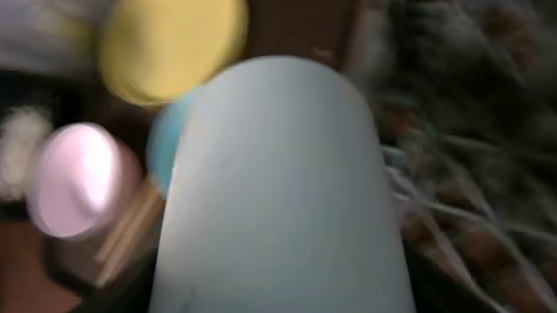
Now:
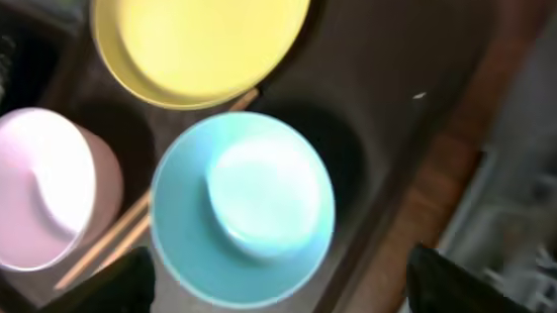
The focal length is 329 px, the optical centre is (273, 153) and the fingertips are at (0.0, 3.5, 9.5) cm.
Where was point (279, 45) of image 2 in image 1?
[224, 38]
